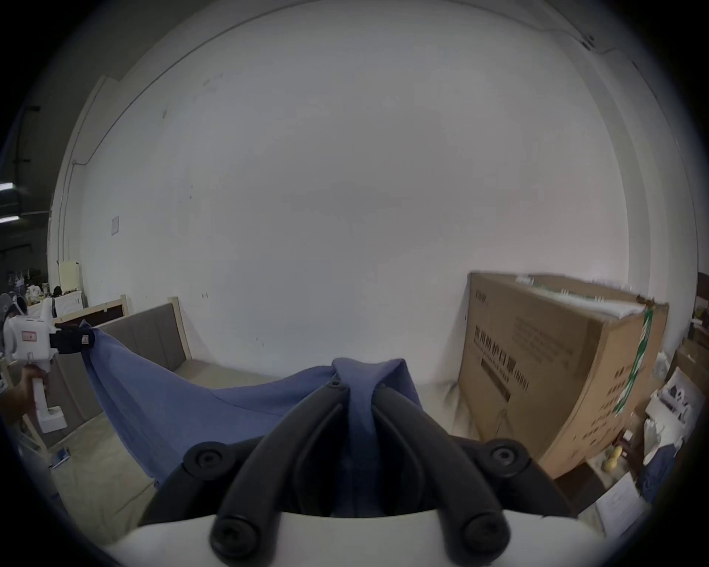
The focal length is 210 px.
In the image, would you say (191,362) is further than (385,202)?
Yes

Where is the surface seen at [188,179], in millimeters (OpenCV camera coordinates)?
(-929, -586, 836)

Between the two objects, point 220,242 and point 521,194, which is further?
point 220,242

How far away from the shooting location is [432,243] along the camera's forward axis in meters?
0.757

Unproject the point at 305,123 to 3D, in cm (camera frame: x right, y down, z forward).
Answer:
(-21.1, -69.8, 72.3)

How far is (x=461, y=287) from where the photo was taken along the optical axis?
773mm

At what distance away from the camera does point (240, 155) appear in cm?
78.3

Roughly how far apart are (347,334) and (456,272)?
514 mm

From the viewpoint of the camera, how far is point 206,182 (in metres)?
0.827

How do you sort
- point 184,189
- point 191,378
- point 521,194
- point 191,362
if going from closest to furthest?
point 521,194
point 191,378
point 184,189
point 191,362

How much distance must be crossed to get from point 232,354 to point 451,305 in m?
1.107

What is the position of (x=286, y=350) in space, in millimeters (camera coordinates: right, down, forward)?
(-317, 313, 919)

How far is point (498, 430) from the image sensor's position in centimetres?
40.5

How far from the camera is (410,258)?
779mm

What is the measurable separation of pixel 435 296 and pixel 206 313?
1.141 meters

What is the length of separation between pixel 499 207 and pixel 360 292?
2.208 feet

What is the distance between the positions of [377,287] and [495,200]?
60.9cm

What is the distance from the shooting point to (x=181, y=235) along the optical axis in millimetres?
898

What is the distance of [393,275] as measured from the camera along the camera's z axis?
0.800 m

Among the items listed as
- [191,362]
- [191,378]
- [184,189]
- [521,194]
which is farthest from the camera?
[191,362]

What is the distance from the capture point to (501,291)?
0.514m

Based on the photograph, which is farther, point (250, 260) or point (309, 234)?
point (250, 260)

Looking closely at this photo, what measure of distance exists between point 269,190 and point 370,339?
769 millimetres
